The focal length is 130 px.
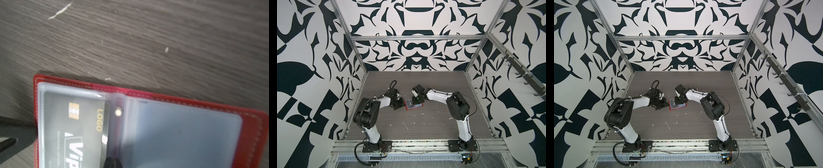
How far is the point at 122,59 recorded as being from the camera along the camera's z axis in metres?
0.087

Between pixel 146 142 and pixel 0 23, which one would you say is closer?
pixel 146 142

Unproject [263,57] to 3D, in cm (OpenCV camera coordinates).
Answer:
(6.3, -1.2, 7.4)

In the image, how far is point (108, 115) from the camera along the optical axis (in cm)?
8.7

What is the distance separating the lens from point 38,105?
98mm

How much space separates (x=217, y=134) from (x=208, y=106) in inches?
0.59

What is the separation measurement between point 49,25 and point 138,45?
0.072 metres

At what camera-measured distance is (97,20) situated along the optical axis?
3.43 inches

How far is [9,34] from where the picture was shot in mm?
105

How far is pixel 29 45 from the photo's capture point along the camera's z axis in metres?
0.102

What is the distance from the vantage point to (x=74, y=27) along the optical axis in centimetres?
9.1

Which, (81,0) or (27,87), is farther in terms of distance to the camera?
(27,87)

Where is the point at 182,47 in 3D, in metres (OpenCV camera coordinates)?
(0.027, -0.019, 0.080)

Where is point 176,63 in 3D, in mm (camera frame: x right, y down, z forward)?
(24, -11, 82)

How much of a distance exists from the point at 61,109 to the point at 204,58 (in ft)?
0.328

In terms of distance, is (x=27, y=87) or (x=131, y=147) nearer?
(x=131, y=147)

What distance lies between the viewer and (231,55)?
0.076 metres

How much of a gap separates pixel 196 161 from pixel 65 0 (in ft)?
0.431

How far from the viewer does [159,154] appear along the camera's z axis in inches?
3.32
